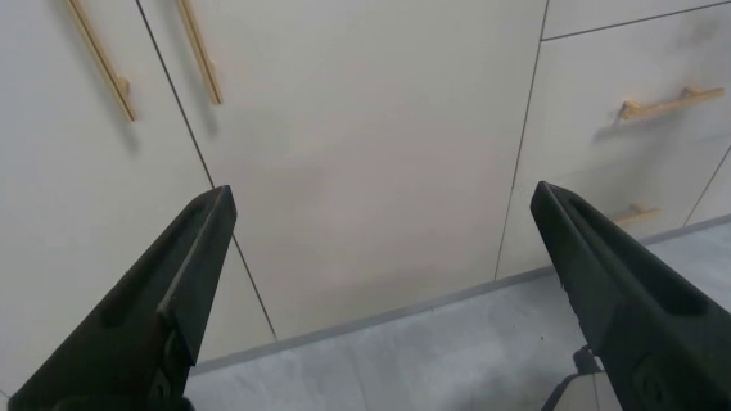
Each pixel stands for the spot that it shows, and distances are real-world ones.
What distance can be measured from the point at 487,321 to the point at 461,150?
48.9cm

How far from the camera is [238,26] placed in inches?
12.79

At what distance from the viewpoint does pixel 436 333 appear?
0.806 metres

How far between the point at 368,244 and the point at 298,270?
0.287ft

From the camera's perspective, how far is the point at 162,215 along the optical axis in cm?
40.4

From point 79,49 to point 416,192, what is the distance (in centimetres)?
32.8

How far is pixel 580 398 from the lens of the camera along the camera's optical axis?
467mm

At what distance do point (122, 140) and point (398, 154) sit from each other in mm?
253

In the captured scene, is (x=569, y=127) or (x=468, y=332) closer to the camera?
(x=569, y=127)

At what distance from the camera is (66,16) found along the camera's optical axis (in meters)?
0.295

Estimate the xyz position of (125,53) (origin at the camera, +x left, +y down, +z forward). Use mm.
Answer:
(184, -116, 316)

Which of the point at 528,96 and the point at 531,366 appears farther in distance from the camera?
the point at 531,366

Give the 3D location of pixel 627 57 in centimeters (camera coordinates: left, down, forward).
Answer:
(-25.9, -14.7, 42.1)

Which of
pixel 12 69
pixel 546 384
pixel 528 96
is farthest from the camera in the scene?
pixel 546 384

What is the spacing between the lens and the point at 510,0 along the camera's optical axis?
1.184ft

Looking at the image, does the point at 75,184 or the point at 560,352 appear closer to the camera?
the point at 75,184

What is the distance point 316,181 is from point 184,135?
5.13 inches

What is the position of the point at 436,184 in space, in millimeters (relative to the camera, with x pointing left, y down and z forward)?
(-77, -23, 462)

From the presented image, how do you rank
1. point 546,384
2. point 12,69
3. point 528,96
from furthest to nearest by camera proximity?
point 546,384 > point 528,96 > point 12,69

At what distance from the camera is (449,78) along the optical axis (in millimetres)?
391

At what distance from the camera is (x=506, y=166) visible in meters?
0.468

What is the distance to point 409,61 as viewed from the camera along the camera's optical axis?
0.372 metres

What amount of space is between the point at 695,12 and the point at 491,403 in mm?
615
